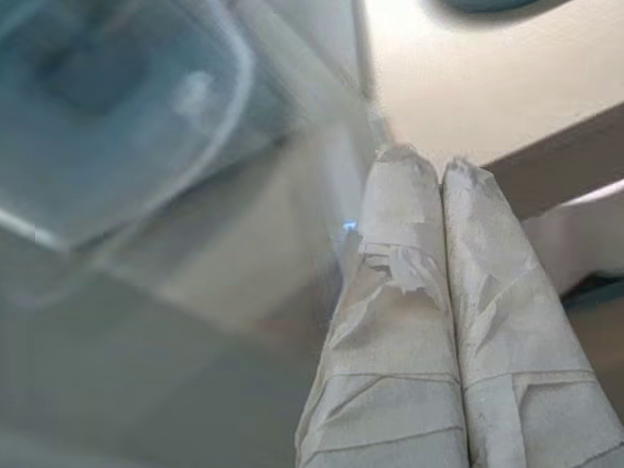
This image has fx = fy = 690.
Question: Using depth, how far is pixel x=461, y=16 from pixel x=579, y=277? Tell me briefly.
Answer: Pixel x=461, y=16 and pixel x=579, y=277 sit about 41.0 centimeters from each other.

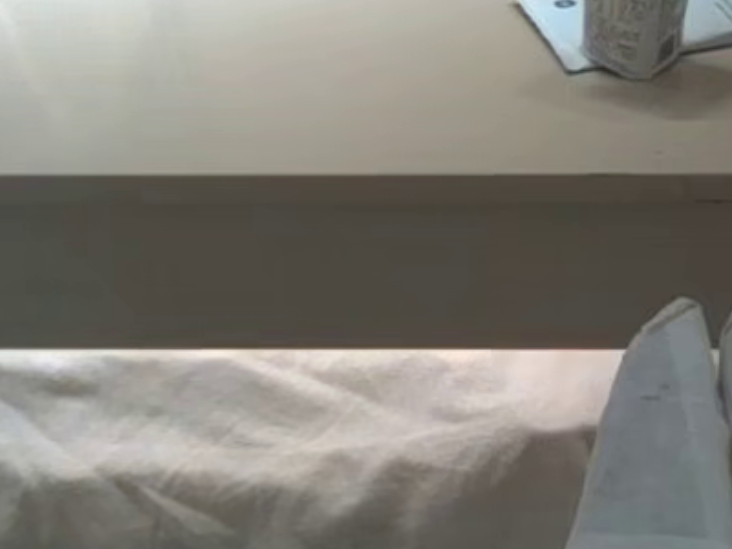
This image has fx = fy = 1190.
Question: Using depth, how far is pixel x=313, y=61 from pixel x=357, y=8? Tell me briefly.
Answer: Pixel x=313, y=61 and pixel x=357, y=8 sit about 7.2 centimeters from each other.

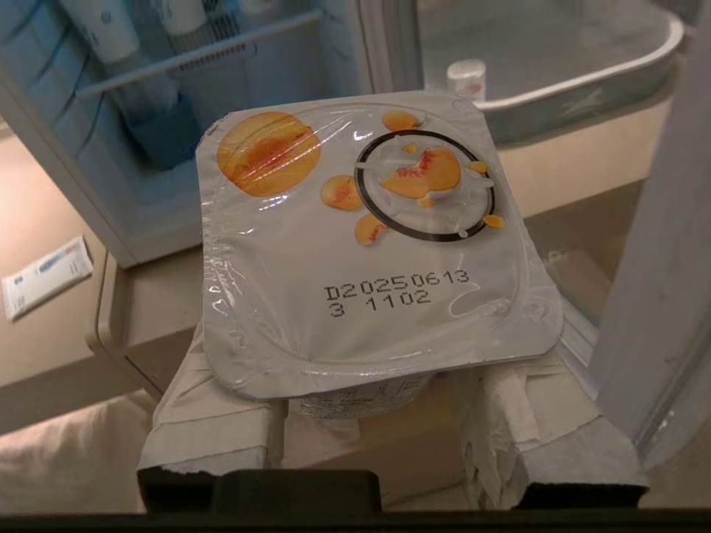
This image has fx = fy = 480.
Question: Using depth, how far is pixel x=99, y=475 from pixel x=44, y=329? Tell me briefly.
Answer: Pixel x=99, y=475 and pixel x=44, y=329 sit about 43.7 centimeters from each other.

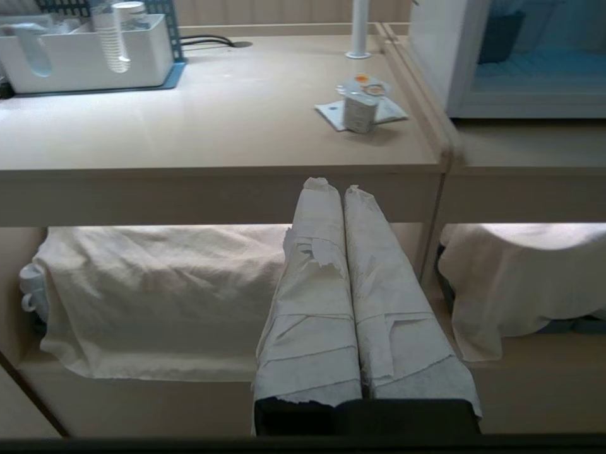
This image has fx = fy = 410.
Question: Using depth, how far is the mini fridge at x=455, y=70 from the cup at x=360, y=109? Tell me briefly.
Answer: The mini fridge at x=455, y=70 and the cup at x=360, y=109 sit about 14.3 centimeters from each other.

